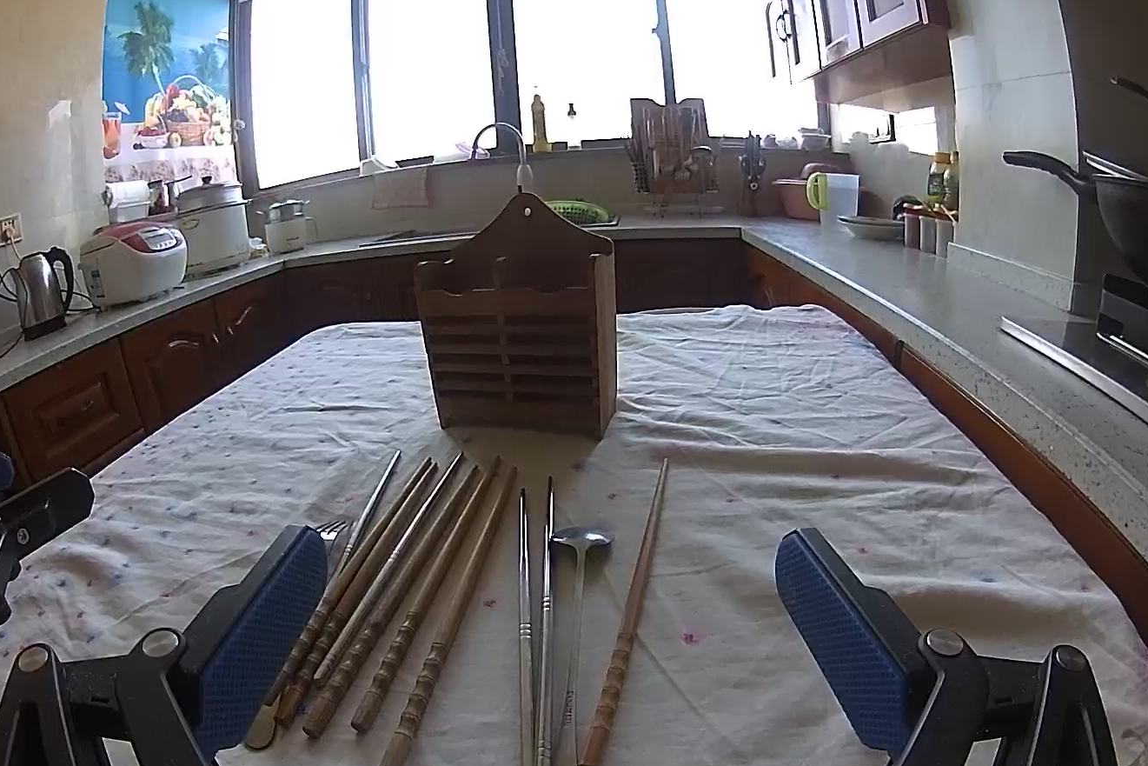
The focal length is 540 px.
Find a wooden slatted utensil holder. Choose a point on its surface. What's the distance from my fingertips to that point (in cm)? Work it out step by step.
Where the fingertips would meet: at (554, 521), depth ≈ 12.9 cm
Wooden slatted utensil holder: at (517, 316), depth ≈ 39.4 cm
Forward = object depth − fingertip depth = 39.4 − 12.9 = 26.5 cm
Right of the fingertips ≈ -2.5 cm
Down from the fingertips ≈ -7.9 cm
Total distance = √(forward² + right² + down²) = √(26.5² + (-2.5)² + (-7.9)²) = 27.8 cm
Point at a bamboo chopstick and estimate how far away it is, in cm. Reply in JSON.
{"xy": [410, 720], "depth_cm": 17.6}
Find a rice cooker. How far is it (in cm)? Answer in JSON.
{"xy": [136, 261], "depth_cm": 104.5}
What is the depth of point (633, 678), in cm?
19.7
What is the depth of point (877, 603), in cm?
7.2
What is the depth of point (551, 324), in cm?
38.9
